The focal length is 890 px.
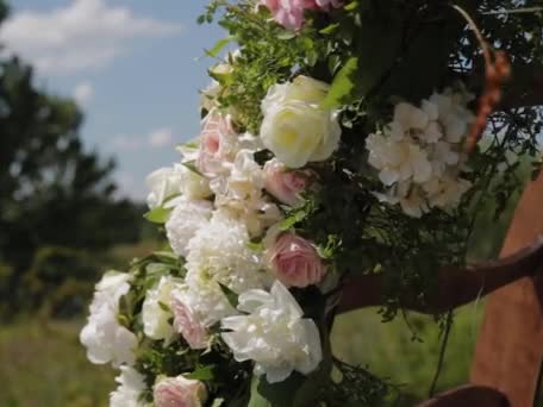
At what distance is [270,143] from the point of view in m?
1.00

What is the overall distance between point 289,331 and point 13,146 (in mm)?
19428

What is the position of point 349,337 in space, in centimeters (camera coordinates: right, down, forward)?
(41, 70, 466)

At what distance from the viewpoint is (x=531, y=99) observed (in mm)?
1061

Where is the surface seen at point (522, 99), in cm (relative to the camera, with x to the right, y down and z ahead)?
(29, -12, 104)

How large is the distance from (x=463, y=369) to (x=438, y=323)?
2.66m

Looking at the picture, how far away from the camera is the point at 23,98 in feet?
64.2

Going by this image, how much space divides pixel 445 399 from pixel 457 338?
2.66m

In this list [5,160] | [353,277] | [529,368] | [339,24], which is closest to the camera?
[339,24]

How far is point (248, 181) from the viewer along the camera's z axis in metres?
1.08

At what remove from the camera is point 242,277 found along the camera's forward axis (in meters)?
1.12

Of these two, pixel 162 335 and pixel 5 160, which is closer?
pixel 162 335

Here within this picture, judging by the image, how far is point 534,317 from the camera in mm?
1468

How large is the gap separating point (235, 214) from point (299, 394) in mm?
235

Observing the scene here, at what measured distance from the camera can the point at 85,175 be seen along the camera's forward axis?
21804mm

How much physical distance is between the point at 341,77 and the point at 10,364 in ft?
16.1

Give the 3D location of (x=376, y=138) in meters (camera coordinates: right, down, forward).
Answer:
(0.11, -0.07, 0.96)

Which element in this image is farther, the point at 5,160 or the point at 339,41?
the point at 5,160

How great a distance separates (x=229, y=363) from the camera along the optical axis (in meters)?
1.23

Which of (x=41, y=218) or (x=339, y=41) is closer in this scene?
(x=339, y=41)

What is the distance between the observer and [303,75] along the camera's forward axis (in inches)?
40.6

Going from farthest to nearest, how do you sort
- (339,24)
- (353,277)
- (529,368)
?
1. (529,368)
2. (353,277)
3. (339,24)

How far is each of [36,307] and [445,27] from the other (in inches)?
234
